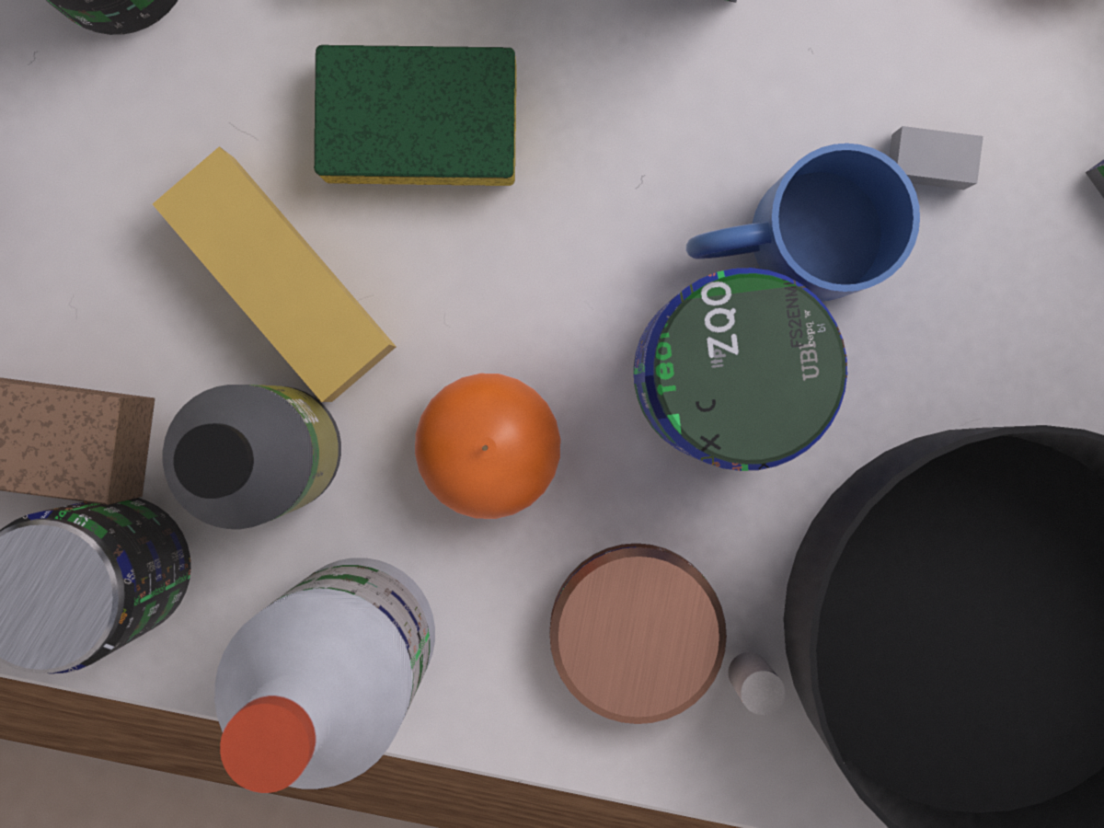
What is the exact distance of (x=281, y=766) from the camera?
621mm

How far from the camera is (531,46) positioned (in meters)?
0.919

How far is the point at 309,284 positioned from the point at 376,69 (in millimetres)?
107

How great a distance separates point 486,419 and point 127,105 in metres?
0.246

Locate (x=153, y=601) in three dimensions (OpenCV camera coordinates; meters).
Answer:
(-0.179, 0.084, 0.834)

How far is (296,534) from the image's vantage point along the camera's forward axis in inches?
36.28

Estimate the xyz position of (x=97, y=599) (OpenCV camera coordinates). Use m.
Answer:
(-0.189, 0.077, 0.773)

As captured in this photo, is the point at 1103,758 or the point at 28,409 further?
the point at 1103,758

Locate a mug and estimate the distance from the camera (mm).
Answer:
[828, 223], 916 mm

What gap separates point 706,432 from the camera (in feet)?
2.567

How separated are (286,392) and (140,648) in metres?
0.168

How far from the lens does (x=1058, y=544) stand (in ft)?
3.009

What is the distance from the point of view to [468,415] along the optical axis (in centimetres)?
86.0

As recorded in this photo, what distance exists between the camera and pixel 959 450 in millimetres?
917

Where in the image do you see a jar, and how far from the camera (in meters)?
(86, 581), 0.773 meters

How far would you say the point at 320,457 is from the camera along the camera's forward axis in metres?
0.838

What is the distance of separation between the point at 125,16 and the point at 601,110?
0.234 metres

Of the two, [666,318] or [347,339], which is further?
[347,339]
